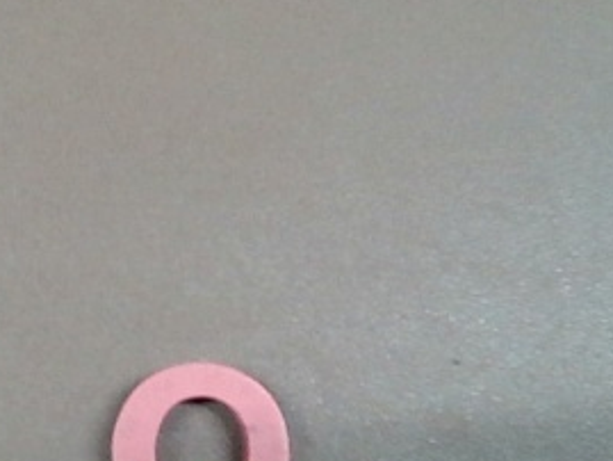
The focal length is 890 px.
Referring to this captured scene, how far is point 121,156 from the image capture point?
0.176 meters

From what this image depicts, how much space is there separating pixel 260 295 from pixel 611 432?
0.075 meters

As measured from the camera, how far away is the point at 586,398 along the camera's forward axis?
187 millimetres

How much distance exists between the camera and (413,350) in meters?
0.181

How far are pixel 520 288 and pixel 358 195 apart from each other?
0.124 ft

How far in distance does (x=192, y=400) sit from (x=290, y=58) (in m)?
0.074

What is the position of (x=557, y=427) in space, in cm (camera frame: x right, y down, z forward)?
(4.9, 3.9, 18.4)

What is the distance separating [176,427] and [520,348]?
2.80 inches

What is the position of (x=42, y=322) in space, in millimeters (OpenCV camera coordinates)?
(-51, 18, 165)

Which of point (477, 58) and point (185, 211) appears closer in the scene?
point (185, 211)

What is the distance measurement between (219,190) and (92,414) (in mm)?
51

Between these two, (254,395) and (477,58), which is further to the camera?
(477,58)

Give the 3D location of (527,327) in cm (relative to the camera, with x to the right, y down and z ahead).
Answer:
(4.4, 2.0, 18.7)

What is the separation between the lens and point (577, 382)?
0.613 feet

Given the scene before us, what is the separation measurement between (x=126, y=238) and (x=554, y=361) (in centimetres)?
8.9

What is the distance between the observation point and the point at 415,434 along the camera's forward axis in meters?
0.177

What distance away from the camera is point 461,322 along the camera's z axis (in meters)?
0.184

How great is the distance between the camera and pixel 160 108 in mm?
180

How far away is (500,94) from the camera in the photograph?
0.198 metres

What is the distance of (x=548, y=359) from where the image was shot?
7.35 inches

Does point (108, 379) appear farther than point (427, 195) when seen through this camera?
No
